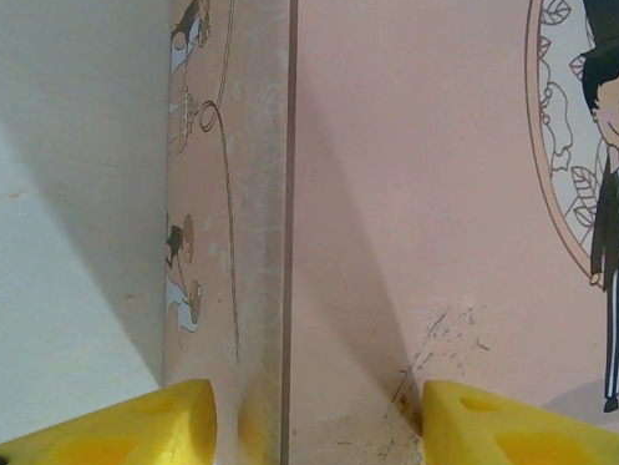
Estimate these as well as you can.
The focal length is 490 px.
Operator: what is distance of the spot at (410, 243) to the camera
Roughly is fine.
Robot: 0.09 meters
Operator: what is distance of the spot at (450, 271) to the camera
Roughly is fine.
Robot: 0.10 meters
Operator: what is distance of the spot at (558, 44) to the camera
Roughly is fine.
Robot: 0.12 meters
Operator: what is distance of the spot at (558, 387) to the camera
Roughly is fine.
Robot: 0.12 meters
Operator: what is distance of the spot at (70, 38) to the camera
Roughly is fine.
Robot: 0.14 meters
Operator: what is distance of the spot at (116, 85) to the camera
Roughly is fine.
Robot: 0.14 meters
